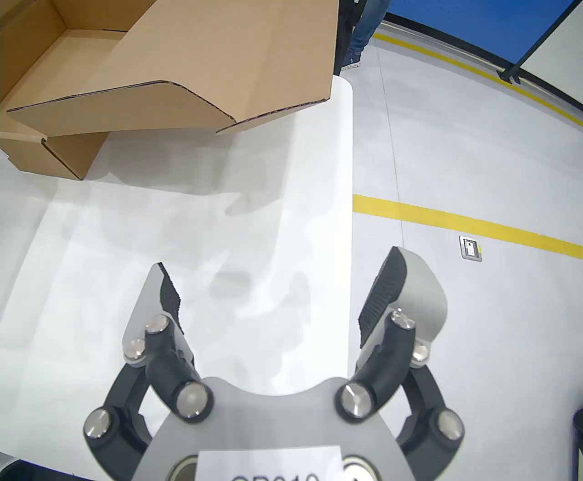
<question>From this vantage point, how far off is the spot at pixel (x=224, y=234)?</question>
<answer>~24.9 centimetres</answer>
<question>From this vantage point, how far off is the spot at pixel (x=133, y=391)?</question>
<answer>~7.3 centimetres</answer>
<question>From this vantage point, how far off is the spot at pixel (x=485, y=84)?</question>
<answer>~132.2 centimetres</answer>
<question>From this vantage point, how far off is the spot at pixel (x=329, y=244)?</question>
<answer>~25.8 centimetres</answer>
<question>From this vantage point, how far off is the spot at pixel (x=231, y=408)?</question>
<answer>~5.6 centimetres</answer>
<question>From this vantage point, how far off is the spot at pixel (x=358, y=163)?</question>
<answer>~98.9 centimetres</answer>
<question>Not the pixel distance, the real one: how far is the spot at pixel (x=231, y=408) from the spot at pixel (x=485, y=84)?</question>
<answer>~217.9 centimetres</answer>
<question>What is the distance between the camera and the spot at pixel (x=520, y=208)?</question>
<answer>~106.2 centimetres</answer>
